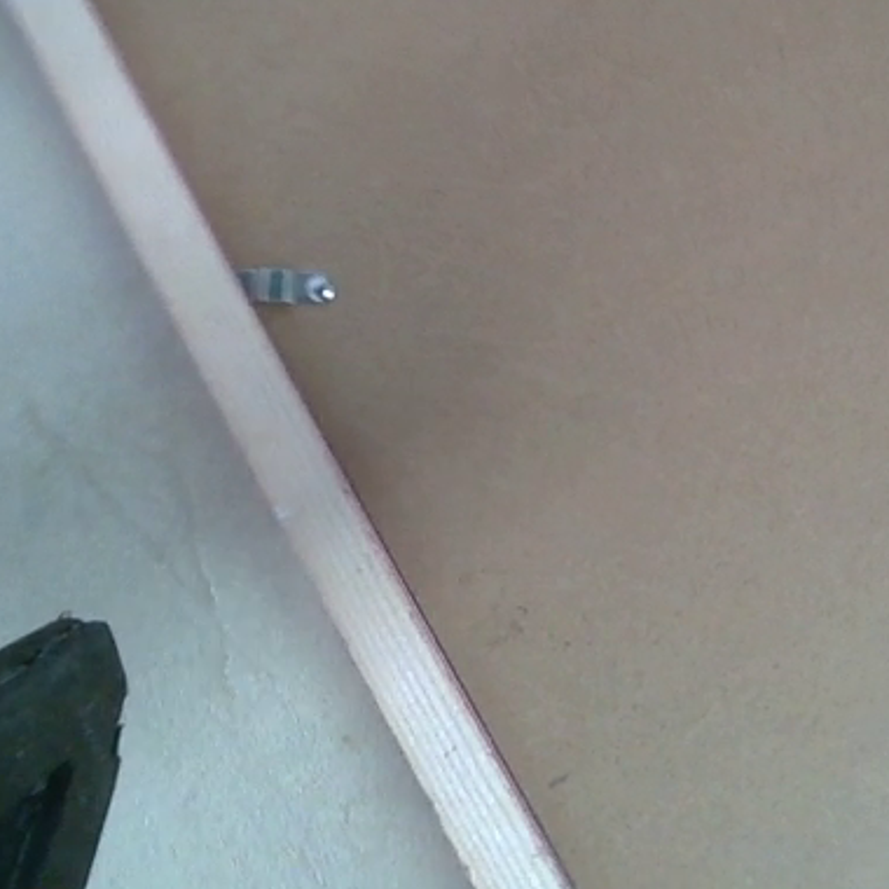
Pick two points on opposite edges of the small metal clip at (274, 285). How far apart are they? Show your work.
Real size ≈ 2.0 cm
Edge pixels: (243, 283), (332, 290)
Apparent size = sqrt((332 - 243)^2 + (290 - 283)^2) = 89 px
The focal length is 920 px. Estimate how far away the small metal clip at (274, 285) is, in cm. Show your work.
Depth = focal length * real size / apparent size = 920 * 2.0 / 89 = 20.7 cm
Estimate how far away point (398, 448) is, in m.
0.200
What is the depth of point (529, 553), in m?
0.197
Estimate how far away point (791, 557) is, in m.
0.200
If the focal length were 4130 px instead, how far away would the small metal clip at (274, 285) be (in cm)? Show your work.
Depth = focal length * real size / apparent size = 4130 * 2.0 / 89 = 92.8 cm
